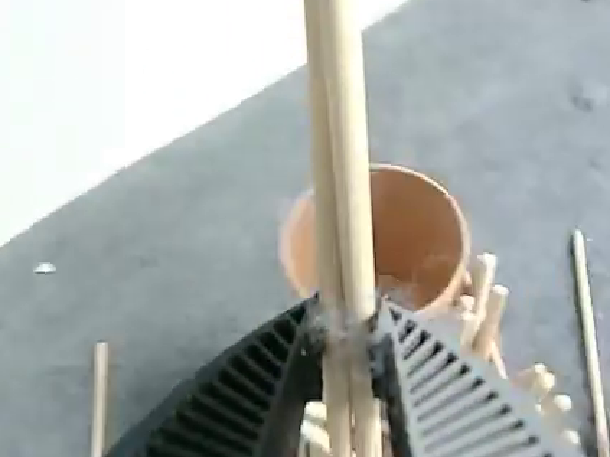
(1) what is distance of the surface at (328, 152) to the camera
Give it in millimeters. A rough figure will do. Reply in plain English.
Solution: Around 114 millimeters.
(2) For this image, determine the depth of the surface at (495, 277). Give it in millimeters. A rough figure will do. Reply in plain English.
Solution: I'd say 437 millimeters.
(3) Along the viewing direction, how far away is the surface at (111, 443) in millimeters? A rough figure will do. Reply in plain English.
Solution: Close to 415 millimeters.
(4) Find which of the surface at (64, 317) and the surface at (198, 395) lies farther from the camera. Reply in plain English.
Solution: The surface at (64, 317) is deeper.
